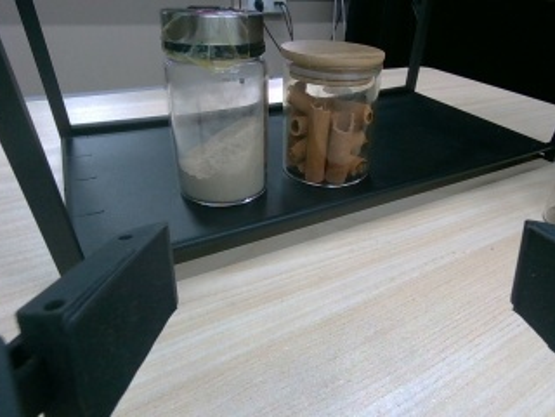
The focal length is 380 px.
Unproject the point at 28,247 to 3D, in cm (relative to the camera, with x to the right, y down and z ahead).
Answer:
(-14.6, 2.3, 23.6)

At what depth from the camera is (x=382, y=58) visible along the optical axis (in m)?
0.258

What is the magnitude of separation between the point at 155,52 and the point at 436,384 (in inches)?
76.91

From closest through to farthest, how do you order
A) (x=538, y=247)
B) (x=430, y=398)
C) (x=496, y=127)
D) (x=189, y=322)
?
(x=538, y=247) → (x=430, y=398) → (x=189, y=322) → (x=496, y=127)

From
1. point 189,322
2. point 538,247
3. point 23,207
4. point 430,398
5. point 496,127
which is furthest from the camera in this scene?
point 496,127

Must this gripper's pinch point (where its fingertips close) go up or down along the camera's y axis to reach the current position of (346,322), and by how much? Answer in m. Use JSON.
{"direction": "down", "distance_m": 0.049}

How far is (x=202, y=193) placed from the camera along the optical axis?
26.0cm

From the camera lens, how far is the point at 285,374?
162mm

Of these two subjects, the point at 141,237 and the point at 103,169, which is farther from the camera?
the point at 103,169

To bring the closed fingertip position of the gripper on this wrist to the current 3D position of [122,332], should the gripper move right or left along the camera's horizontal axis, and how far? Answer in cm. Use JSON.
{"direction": "left", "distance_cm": 4.9}

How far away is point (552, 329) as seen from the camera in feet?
0.256

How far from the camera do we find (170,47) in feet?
0.707

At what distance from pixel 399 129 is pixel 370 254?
8.70 inches

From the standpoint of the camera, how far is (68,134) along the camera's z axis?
36.4cm

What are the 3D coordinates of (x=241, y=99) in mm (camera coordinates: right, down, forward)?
(-21, -65, 228)

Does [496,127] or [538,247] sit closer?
[538,247]

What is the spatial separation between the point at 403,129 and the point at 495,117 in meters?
0.179

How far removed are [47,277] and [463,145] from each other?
364 millimetres

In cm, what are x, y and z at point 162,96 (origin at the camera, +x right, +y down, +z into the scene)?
(-15.4, -15.1, 52.5)

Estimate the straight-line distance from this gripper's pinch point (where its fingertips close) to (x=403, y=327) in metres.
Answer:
0.097

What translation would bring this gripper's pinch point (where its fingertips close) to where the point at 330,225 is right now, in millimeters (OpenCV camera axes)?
(16, 4, 147)

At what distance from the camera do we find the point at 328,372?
0.531 ft

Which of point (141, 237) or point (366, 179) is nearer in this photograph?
point (141, 237)

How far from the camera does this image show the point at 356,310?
0.192 meters

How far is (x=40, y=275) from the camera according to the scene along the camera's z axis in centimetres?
21.5

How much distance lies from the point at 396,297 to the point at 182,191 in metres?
0.162

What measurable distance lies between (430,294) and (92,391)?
0.590 feet
